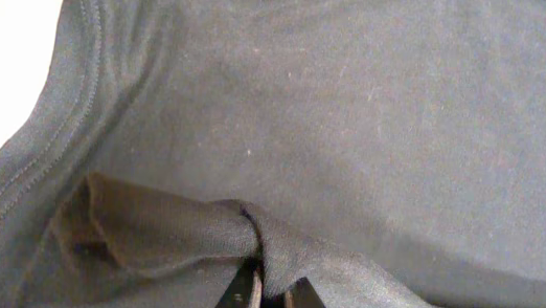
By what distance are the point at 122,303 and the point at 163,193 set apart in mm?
62

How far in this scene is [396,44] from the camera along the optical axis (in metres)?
0.241

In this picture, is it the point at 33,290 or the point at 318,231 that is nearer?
the point at 33,290

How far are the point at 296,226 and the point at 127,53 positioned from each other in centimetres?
14.2

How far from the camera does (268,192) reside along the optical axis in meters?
0.209

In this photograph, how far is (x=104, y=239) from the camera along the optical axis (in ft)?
0.588

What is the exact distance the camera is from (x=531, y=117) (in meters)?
0.273

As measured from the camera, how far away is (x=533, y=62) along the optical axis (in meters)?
0.278

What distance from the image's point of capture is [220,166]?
0.660ft

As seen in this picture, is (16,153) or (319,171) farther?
(319,171)

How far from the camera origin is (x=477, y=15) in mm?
264

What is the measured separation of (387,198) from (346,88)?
0.261ft

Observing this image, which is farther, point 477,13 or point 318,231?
point 477,13

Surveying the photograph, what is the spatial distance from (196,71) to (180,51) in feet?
0.047

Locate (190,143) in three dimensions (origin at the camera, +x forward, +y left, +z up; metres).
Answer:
(0.197, 0.048, 0.006)

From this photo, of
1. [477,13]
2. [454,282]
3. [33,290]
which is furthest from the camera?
[477,13]

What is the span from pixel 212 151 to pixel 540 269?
27.4 centimetres

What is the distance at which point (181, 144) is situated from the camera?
196mm

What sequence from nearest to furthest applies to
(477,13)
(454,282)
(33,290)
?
1. (33,290)
2. (454,282)
3. (477,13)

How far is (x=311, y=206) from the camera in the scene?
0.707 feet

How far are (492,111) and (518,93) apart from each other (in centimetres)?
3.2

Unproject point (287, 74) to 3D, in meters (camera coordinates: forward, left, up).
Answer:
(0.216, -0.009, 0.050)

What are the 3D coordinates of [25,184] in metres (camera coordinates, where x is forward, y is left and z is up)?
(0.171, 0.125, -0.016)
